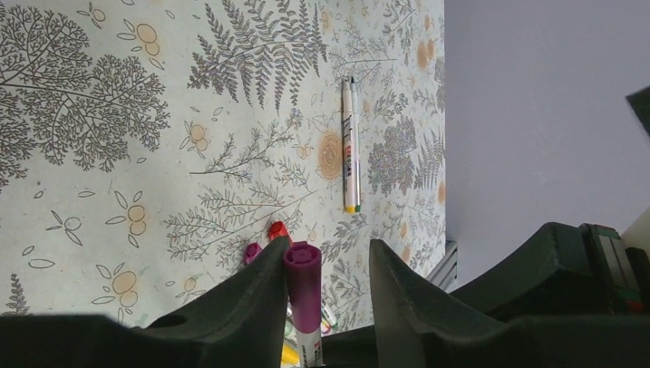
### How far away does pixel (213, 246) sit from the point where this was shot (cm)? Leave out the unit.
25.5

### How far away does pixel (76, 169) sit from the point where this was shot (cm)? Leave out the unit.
18.4

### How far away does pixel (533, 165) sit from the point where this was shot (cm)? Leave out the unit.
65.9

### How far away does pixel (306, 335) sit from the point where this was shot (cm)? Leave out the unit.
14.5

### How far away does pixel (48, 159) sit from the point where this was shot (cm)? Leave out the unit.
17.5

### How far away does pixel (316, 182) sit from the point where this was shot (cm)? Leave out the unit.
35.2

